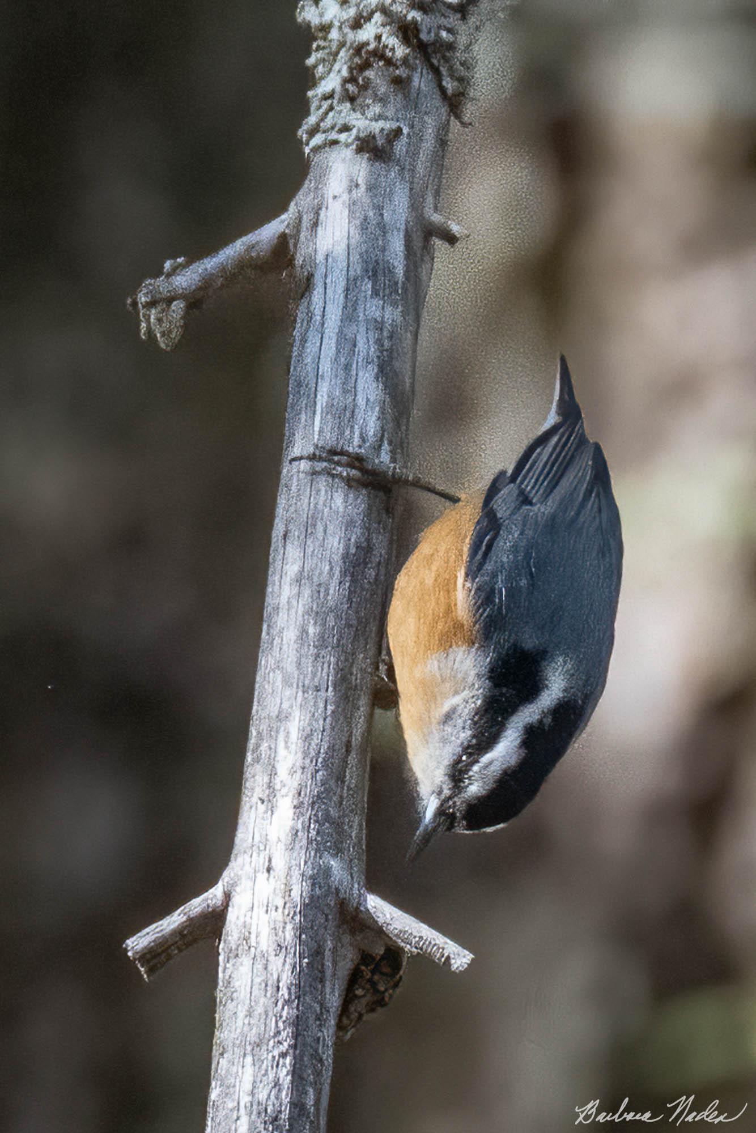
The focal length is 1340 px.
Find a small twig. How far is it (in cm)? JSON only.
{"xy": [373, 473], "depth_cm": 28.0}
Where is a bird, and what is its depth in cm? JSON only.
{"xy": [509, 627], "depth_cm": 26.5}
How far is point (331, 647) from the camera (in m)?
0.269
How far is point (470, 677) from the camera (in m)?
0.261
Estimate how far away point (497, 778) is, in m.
0.256
